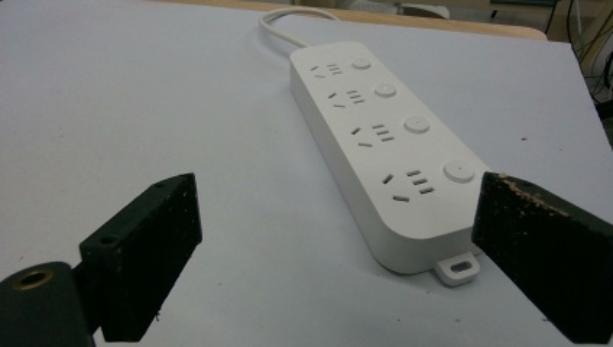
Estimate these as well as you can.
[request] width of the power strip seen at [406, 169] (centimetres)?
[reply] 7
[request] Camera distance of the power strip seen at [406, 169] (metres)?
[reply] 0.16
